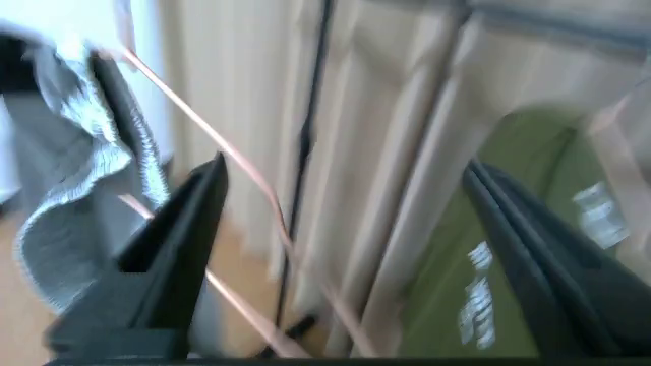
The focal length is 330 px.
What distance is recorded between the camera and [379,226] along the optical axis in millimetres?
829

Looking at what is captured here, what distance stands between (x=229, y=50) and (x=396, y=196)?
680mm

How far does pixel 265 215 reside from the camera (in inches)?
48.75

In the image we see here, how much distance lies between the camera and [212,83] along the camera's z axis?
112.7 cm

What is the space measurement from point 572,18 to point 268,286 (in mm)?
1220

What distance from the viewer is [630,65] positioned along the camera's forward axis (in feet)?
1.32

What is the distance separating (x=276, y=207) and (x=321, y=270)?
0.27 meters

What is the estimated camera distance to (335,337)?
1.18 m

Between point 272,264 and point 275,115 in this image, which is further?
point 272,264

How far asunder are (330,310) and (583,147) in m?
1.01

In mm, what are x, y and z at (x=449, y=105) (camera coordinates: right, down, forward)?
(218, -138, 573)

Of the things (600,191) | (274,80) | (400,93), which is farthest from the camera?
(274,80)

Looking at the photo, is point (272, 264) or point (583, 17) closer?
point (583, 17)

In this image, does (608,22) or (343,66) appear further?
(343,66)

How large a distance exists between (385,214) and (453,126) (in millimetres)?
288

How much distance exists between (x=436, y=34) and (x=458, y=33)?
0.111 feet

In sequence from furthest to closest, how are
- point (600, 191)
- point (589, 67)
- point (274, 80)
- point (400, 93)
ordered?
1. point (274, 80)
2. point (400, 93)
3. point (589, 67)
4. point (600, 191)

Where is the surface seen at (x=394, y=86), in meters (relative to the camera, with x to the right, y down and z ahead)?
(0.135, -0.186, 0.629)

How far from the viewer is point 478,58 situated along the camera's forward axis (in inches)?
20.69

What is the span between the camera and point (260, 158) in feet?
3.52

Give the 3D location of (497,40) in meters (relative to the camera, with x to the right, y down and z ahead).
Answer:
(0.262, -0.217, 0.492)

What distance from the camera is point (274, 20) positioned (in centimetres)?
80.4

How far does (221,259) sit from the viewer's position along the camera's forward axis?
4.628 ft
